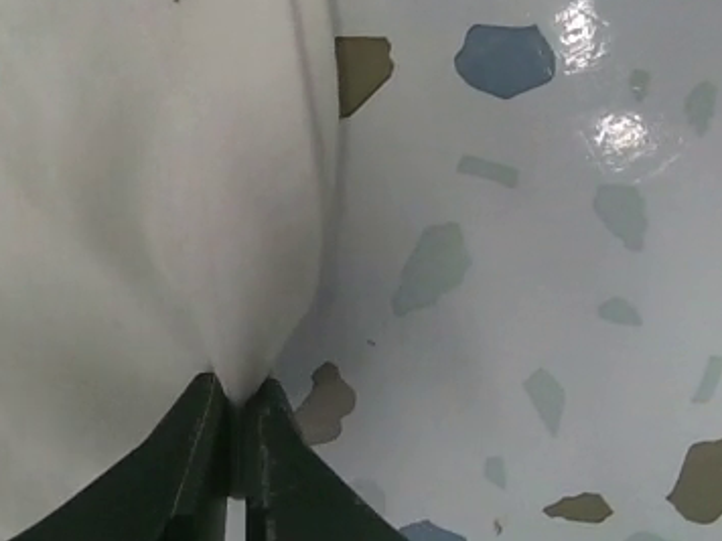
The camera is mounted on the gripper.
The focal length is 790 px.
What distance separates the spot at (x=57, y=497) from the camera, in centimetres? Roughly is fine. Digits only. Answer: 16
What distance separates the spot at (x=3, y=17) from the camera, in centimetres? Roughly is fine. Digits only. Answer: 12
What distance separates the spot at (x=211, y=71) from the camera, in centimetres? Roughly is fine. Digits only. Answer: 12
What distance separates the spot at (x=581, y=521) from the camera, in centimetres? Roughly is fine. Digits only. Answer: 17
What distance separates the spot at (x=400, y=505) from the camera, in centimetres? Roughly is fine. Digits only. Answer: 16
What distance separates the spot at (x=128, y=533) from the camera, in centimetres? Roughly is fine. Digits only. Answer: 8
